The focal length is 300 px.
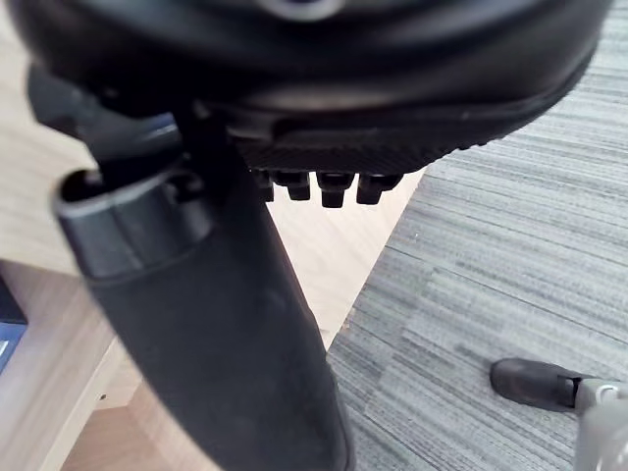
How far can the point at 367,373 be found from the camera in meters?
0.592

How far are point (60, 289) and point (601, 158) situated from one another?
84.2 centimetres

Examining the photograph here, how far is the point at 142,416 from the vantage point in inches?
26.21

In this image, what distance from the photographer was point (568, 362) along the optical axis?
473 millimetres

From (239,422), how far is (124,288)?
3.9 cm

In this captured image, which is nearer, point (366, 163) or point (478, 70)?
point (478, 70)

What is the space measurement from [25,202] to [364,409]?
602 millimetres

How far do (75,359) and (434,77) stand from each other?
34.0cm

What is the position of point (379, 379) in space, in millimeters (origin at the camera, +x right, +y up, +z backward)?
(118, -277, -580)

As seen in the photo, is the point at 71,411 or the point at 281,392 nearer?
the point at 281,392

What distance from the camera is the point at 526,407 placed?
47.6 cm

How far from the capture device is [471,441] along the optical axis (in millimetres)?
491

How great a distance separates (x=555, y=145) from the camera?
579 mm

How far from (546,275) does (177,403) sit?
62.9 cm

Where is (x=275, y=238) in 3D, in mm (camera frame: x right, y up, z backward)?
(-10, 0, -65)

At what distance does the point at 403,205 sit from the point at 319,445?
0.622 meters

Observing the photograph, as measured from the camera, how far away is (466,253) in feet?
1.919

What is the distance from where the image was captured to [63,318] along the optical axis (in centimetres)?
28.3

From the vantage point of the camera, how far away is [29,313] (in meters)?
0.310

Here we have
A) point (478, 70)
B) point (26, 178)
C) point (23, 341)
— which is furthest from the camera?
point (23, 341)

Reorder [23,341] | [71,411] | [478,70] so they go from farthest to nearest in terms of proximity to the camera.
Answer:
[23,341] → [71,411] → [478,70]

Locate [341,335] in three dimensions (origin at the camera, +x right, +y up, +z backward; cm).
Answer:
(4.9, -21.0, -63.9)

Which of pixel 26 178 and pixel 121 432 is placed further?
pixel 121 432
